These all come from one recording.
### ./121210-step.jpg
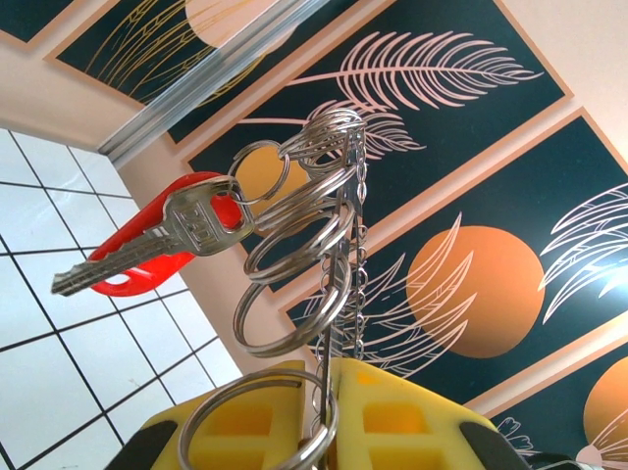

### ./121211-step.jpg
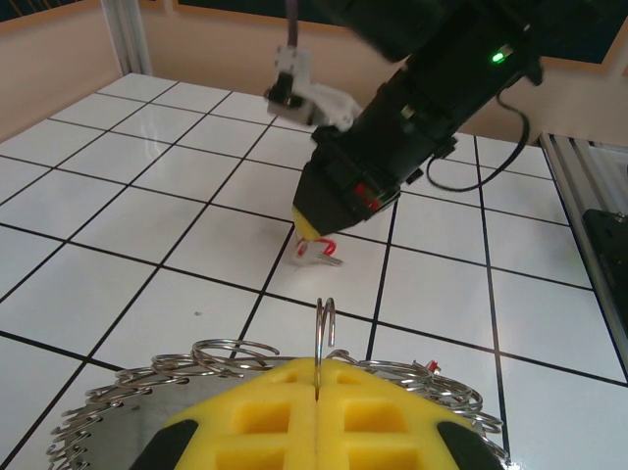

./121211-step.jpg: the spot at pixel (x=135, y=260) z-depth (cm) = 35.7
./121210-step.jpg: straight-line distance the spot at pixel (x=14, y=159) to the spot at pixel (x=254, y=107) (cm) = 39.3
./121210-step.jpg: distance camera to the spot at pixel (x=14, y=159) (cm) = 50.7
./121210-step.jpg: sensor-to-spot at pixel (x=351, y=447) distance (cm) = 5.8
